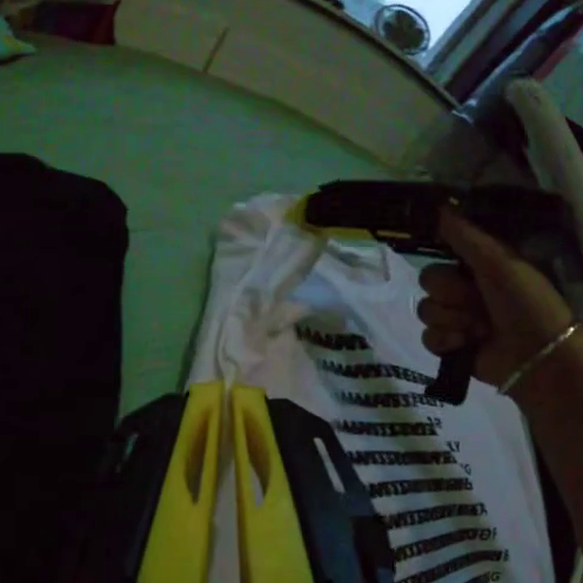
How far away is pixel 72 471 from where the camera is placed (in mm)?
137

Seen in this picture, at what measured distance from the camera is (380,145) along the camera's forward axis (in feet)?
6.529

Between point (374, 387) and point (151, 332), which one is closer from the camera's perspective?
point (151, 332)

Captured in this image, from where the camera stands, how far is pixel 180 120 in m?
0.751

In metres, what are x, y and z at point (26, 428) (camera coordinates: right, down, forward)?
(-0.143, 0.063, 0.130)

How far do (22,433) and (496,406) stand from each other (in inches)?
28.18

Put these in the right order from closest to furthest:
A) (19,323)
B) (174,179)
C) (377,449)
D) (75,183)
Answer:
(19,323), (75,183), (377,449), (174,179)

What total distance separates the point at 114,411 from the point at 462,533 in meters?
0.447

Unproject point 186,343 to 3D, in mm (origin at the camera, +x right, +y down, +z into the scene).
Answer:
(-91, 43, 277)

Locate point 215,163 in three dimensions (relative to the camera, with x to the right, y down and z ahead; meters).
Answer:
(-0.136, -0.256, 0.639)

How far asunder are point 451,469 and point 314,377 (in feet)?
0.724

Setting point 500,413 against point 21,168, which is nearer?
point 21,168

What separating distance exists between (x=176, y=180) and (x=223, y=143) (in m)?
0.294

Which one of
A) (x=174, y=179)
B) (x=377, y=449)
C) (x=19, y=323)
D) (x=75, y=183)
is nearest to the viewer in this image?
(x=19, y=323)

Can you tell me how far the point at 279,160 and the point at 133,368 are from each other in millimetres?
751

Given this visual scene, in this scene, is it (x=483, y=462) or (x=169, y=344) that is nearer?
(x=169, y=344)

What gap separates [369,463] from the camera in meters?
0.320

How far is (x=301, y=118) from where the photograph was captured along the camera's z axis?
1597 millimetres

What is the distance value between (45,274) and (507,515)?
2.216 ft

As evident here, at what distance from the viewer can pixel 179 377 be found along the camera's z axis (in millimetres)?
246

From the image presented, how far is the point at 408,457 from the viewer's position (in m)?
0.359

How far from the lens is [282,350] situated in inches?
13.29

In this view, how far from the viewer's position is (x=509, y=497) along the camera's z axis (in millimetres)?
433
